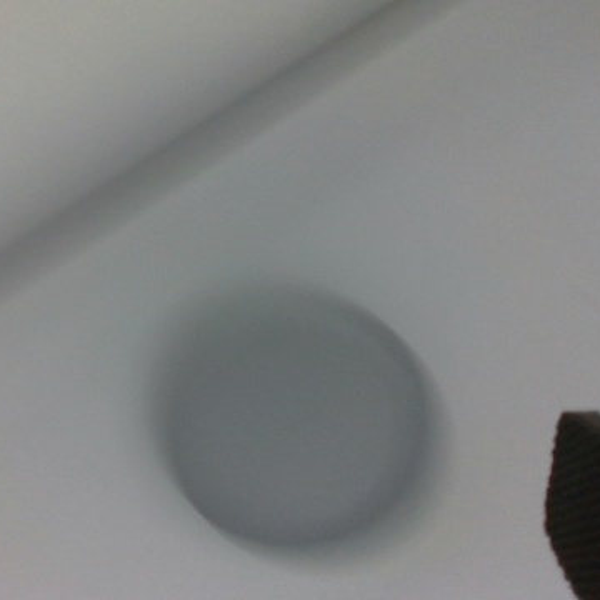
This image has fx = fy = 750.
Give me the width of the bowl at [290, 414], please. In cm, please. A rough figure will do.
19
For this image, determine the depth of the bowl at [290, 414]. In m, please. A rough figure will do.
0.54
